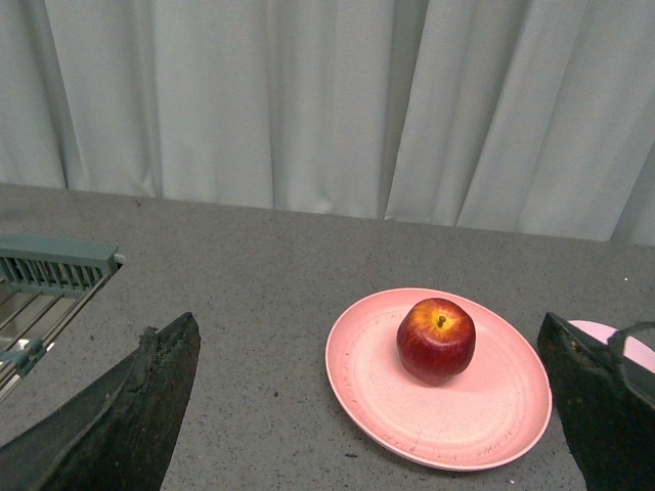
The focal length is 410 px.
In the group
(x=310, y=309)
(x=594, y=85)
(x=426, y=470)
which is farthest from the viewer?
(x=594, y=85)

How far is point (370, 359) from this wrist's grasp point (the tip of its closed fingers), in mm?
364

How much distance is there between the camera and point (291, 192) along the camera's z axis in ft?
2.44

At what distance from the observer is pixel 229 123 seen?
2.216 feet

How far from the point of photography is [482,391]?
42.2 cm

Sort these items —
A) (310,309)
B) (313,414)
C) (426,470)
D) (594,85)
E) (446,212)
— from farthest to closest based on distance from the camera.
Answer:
(446,212)
(594,85)
(310,309)
(313,414)
(426,470)

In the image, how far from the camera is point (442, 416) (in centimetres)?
39.7

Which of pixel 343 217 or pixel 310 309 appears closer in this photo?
pixel 310 309

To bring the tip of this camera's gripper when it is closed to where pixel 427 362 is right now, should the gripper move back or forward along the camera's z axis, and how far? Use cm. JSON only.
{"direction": "forward", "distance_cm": 29.0}

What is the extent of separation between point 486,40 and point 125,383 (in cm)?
64.2

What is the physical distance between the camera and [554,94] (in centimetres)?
57.8

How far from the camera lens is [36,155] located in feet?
2.49

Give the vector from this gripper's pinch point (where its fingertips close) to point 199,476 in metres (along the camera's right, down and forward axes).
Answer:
(-0.119, 0.172, 0.242)

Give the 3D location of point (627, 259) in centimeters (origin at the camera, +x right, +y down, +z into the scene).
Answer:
(49.6, 1.2, 66.6)

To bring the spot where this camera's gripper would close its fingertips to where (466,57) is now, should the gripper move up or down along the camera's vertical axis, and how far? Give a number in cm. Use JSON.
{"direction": "up", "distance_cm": 29.6}

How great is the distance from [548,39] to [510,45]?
0.157ft

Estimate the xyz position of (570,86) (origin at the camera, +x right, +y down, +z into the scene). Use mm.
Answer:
(355, -241, 588)

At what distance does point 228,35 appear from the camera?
59.7 cm

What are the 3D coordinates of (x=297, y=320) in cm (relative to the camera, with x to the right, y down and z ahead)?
(-3.6, 8.5, 50.8)

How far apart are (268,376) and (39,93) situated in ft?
2.14

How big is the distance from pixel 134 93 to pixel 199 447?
1.913 feet

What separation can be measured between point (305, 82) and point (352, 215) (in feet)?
0.78

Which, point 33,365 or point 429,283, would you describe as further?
point 429,283

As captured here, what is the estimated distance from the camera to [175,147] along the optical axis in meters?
0.72

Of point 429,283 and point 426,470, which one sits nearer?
point 426,470

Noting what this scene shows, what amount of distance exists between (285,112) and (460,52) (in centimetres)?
27.7

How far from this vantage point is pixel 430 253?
64.9 centimetres
